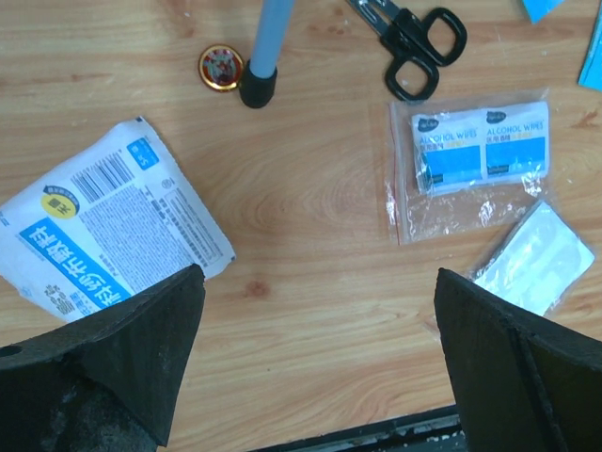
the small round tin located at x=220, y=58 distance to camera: 23 cm.
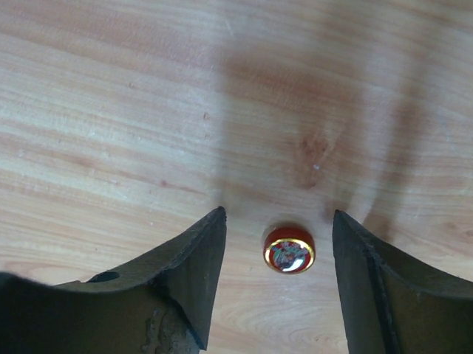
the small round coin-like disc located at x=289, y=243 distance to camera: 15 cm.
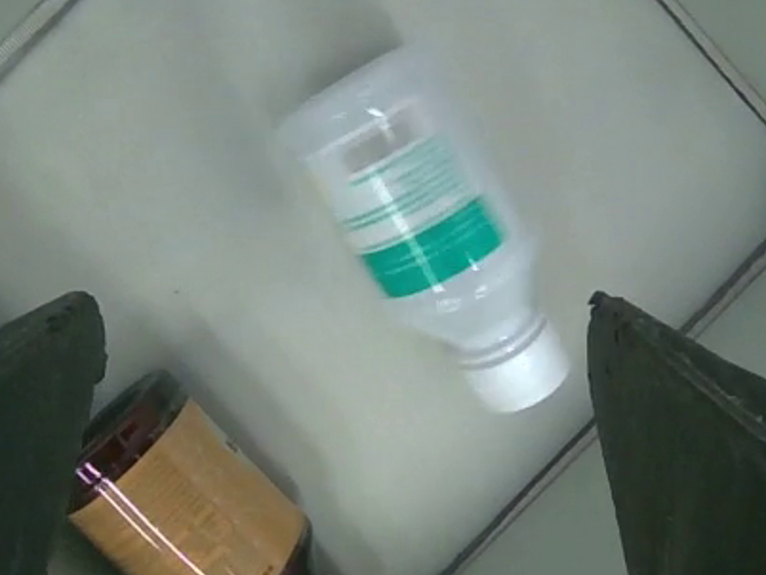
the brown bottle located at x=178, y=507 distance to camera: 21 cm.
